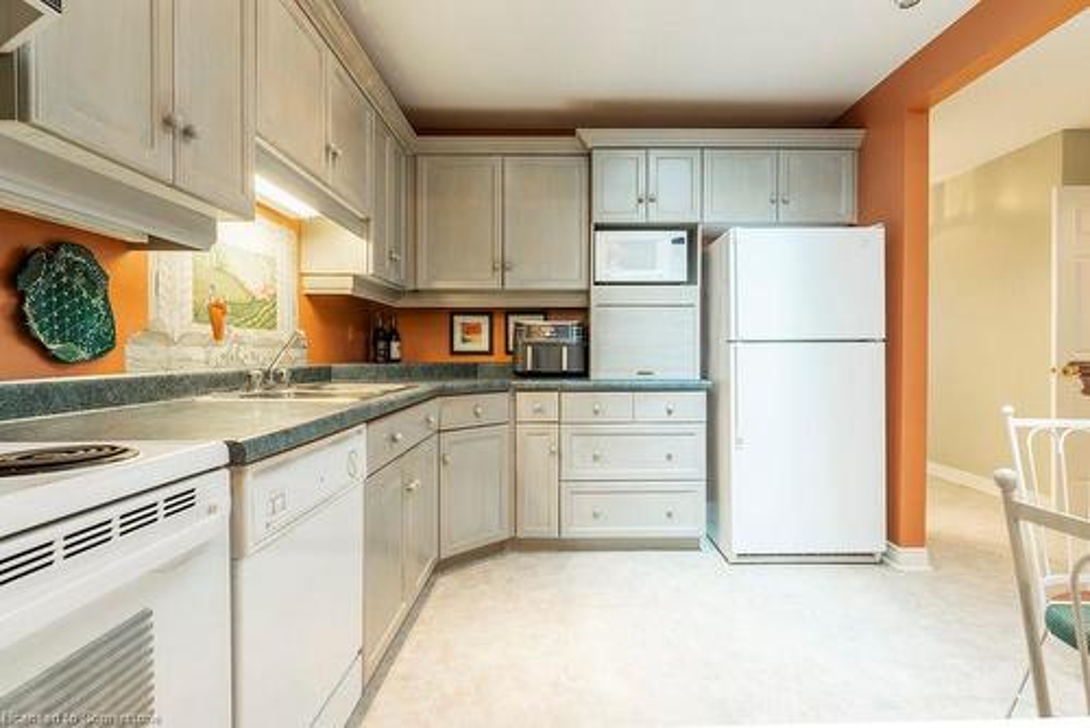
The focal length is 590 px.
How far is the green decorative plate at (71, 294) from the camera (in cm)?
143.0
